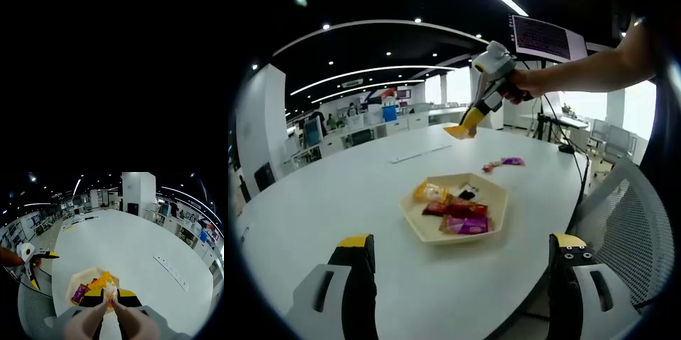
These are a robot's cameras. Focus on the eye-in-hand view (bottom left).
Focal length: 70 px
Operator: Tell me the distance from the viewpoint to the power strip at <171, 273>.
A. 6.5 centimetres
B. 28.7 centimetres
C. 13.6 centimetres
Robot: B. 28.7 centimetres
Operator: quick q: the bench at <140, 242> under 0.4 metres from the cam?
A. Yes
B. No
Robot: B. No
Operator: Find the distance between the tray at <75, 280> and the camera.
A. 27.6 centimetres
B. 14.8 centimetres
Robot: A. 27.6 centimetres
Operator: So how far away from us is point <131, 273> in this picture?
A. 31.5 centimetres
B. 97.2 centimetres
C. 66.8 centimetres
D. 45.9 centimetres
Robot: A. 31.5 centimetres
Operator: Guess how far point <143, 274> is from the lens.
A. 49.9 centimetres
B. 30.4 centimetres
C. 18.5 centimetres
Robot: B. 30.4 centimetres
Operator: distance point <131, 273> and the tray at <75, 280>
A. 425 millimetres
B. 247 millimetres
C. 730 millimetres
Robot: B. 247 millimetres
